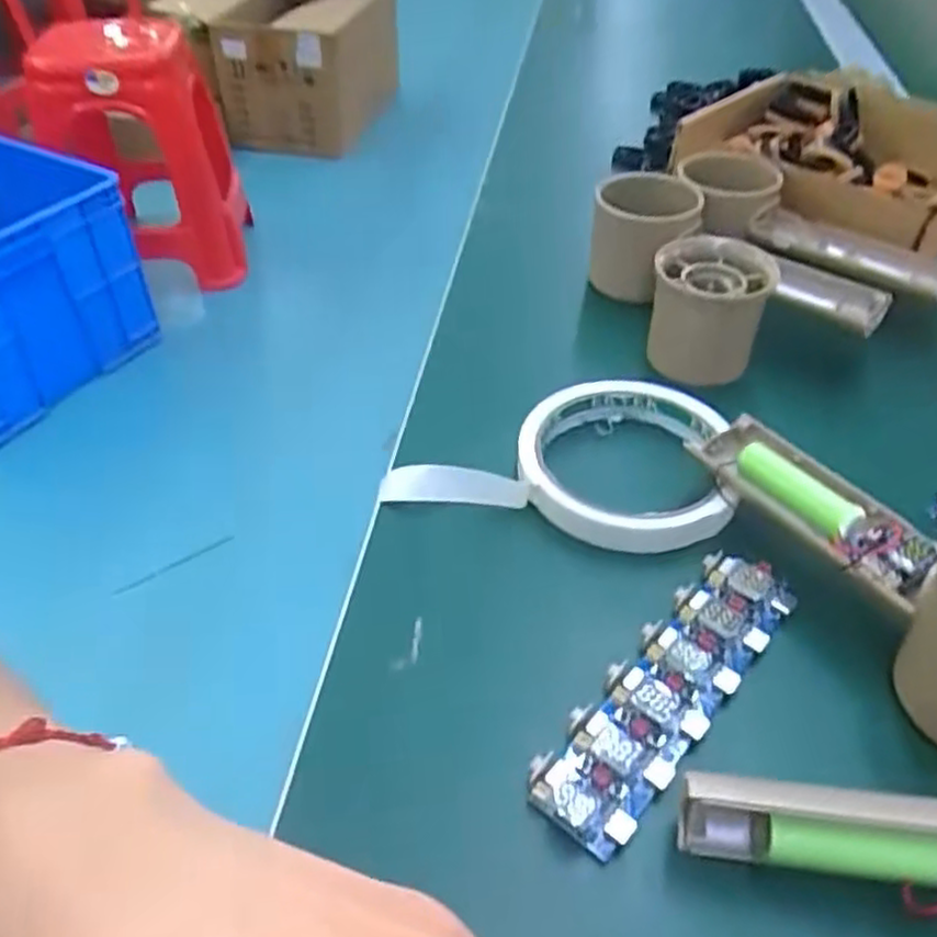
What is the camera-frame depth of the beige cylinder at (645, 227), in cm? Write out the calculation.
Edges: (642, 171), (642, 304)
True size across the line of sight ~ 7.5 cm
Size in pixels = 304 - 171 = 133 px
Focal length ~ 800 px
Depth = focal length * true size / size in pixels = 800 * 7.5 / 133 = 45.1 cm
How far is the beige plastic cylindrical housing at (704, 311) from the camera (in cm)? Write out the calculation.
Edges: (708, 234), (708, 387)
True size across the line of sight ~ 7.8 cm
Size in pixels = 387 - 234 = 153 px
Depth = focal length * true size / size in pixels = 800 * 7.8 / 153 = 40.8 cm
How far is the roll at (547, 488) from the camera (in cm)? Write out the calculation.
Edges: (393, 469), (714, 535)
True size across the line of sight ~ 14.3 cm
Size in pixels = sqrt((714 - 393)**2 + (535 - 469)**2) = 328 px
Depth = focal length * true size / size in pixels = 800 * 14.3 / 328 = 34.9 cm
